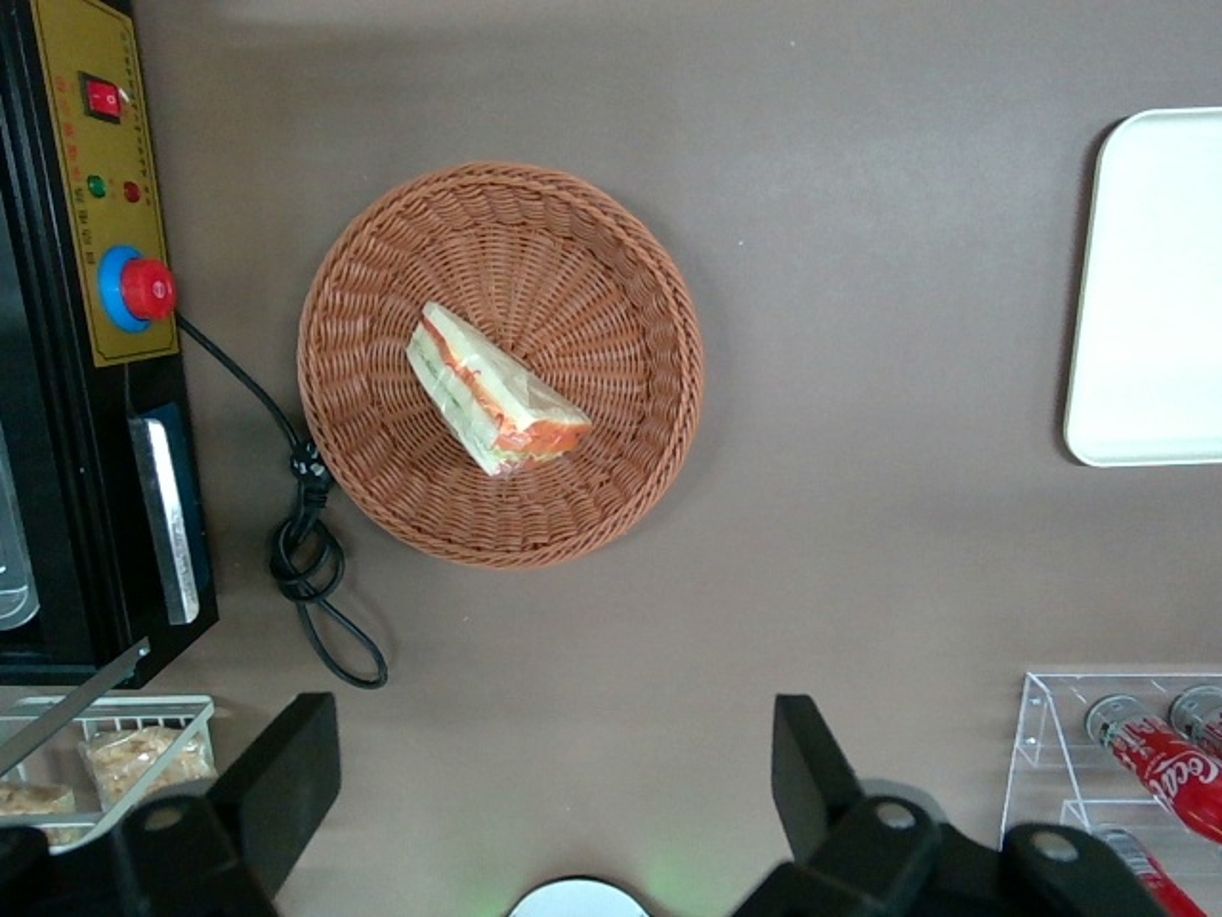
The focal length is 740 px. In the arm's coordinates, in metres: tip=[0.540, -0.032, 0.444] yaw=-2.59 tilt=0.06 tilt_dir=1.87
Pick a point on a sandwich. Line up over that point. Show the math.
Sandwich: pixel (493, 394)
Where the gripper would land: (606, 412)
Error right in the image ≈ -0.072 m
Error up in the image ≈ 0.027 m
Image right, in the arm's axes = (cos(yaw), sin(yaw)) = (cos(-2.59), sin(-2.59)) = (-0.852, -0.524)
Image up, in the arm's axes = (-sin(yaw), cos(yaw)) = (0.524, -0.852)
Move = error right * image right + error up * image up = -0.072 * (-0.852, -0.524) + 0.027 * (0.524, -0.852) = (0.075, 0.015) m
Target = tip + move = (0.540, -0.032) + (0.075, 0.015) = (0.615, -0.017) m
Length of the move = sqrt(0.075^2 + 0.015^2) = 0.076 m
Lined up before the move (within 0.02 m)? 0.076 >= 0.02, so no
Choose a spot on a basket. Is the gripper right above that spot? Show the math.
Basket: pixel (631, 289)
Where the gripper would land: (606, 412)
Error right in the image ≈ 0.020 m
Error up in the image ≈ 0.093 m
Image right, in the arm's axes = (cos(yaw), sin(yaw)) = (cos(-2.59), sin(-2.59)) = (-0.852, -0.524)
Image up, in the arm's axes = (-sin(yaw), cos(yaw)) = (0.524, -0.852)
Move = error right * image right + error up * image up = 0.020 * (-0.852, -0.524) + 0.093 * (0.524, -0.852) = (0.032, -0.090) m
Target = tip + move = (0.540, -0.032) + (0.032, -0.090) = (0.572, -0.122) m
Length of the move = sqrt(0.032^2 + (-0.090)^2) = 0.096 m
Lined up (within 0.02 m)? 0.096 >= 0.02, so no
